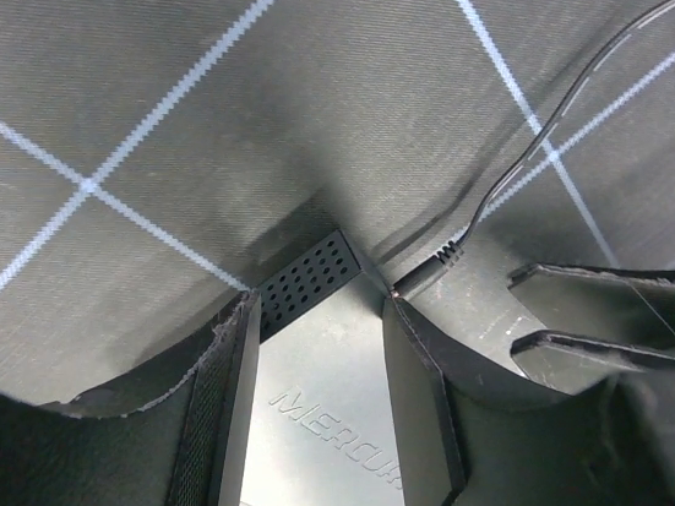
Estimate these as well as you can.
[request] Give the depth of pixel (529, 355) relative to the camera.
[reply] 146 mm
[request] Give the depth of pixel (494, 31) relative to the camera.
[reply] 137 mm
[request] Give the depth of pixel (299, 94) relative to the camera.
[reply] 132 mm
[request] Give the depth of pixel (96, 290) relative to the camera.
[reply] 149 mm
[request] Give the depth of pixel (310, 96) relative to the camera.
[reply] 133 mm
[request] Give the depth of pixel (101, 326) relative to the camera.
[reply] 158 mm
